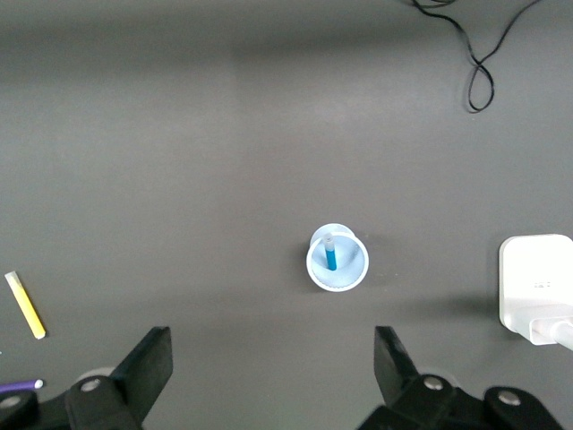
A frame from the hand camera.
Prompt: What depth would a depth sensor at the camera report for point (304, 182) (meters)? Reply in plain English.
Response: I'd estimate 0.590 m.

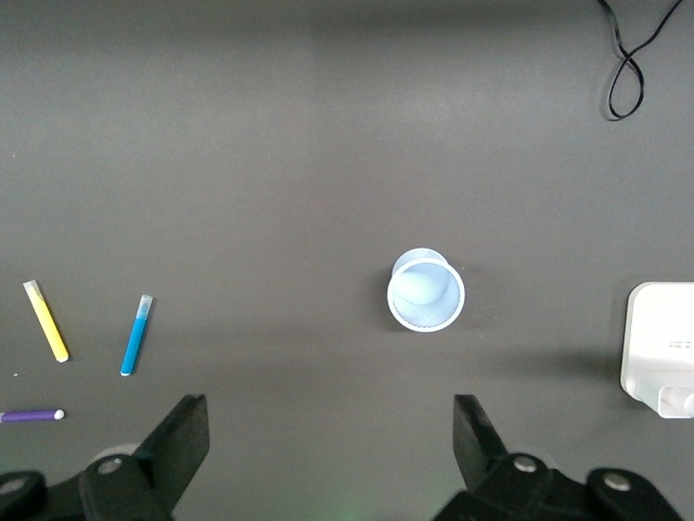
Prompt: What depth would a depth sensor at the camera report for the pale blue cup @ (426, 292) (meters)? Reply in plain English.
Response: I'd estimate 0.557 m.

